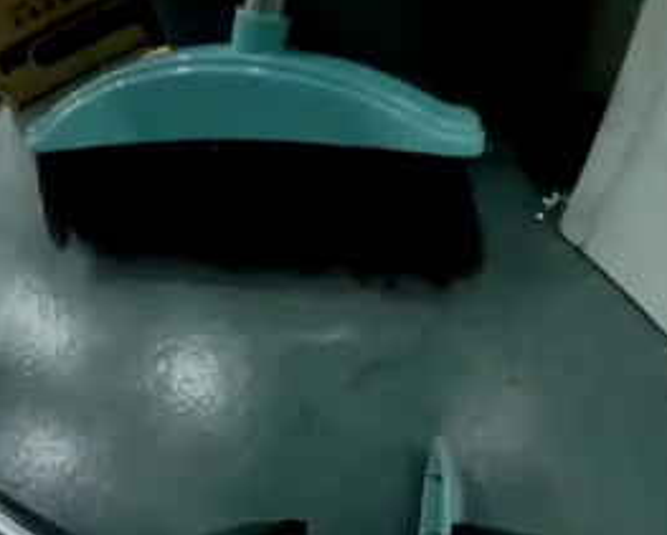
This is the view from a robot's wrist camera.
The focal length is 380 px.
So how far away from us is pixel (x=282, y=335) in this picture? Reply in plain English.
The distance from the camera to pixel (x=282, y=335) is 19.0 cm.

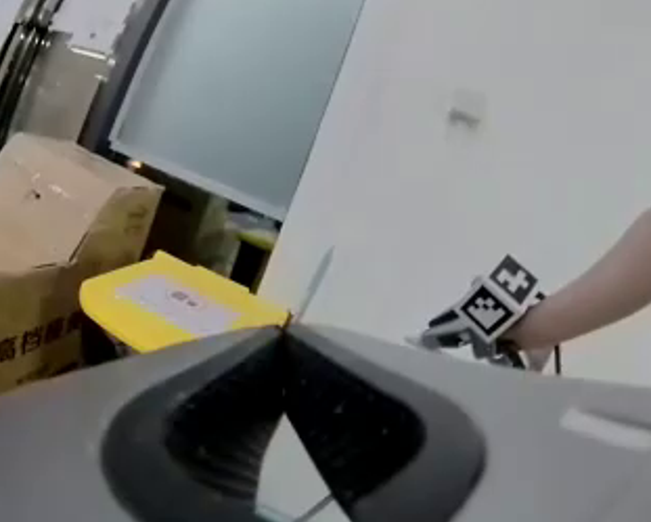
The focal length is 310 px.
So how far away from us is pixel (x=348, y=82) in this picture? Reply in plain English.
The distance from the camera to pixel (x=348, y=82) is 75.4 cm.

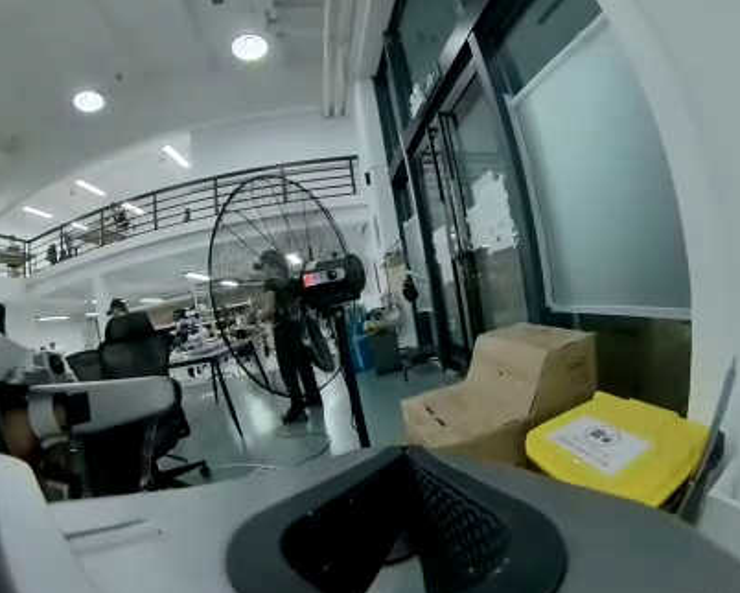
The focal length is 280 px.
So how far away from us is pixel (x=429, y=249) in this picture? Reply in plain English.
The distance from the camera to pixel (x=429, y=249) is 291.3 cm.

